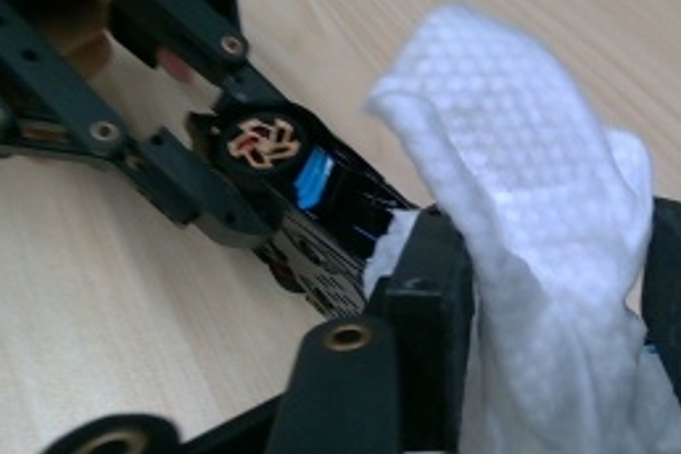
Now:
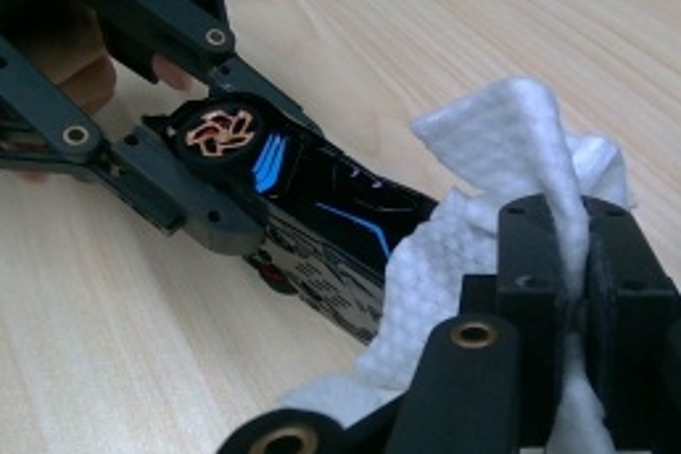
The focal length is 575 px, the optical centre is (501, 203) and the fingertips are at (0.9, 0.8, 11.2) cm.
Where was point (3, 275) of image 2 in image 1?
out of view
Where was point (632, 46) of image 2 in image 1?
[626, 77]
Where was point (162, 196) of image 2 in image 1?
[181, 193]
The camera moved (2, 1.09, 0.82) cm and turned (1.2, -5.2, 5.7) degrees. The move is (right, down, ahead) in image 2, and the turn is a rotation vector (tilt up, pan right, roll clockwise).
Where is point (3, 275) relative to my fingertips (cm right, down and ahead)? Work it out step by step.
Same point in image 1: out of view, so can't triangulate
Estimated depth ≈ 19.3 cm
Right of the camera ≈ -16.9 cm
Down from the camera ≈ 2.5 cm
From the fingertips = (right, down, depth) − fingertips = (-16.9, 2.5, 19.3) − (0.9, 0.8, 11.2) = (-17.8, 1.7, 8.1) cm
Between the fingers? no
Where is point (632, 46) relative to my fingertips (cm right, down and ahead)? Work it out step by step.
Same point in image 1: (626, 77)
Lens distortion: small
Without the rotation = (626, 77) rotated by (-1.2, 5.2, -5.7) degrees = (668, 72)
Parallax in x = 668 − 632 = 36 px
Pixels from centre = 668 − 501 = 167 px
Depth = (focal length × move right − pixels from centre × move ahead) ÷ parallax = (575 × 2 − 167 × 0.82) ÷ 36 = (1150 − 136.94) ÷ 36 = 1013.06 ÷ 36 = 28.1 cm
Right of the camera = (x − centre x) × depth ÷ focal length = (632 − 501) × 28.1 ÷ 575 = 6.4 cm
Down from the camera = (y − centre y) × depth ÷ focal length = (46 − 203) × 28.1 ÷ 575 = -7.7 cm
From the fingertips = (right, down, depth) − fingertips = (6.4, -7.7, 28.1) − (0.9, 0.8, 11.2) = (5.5, -8.5, 16.9) cm
Between the fingers? no
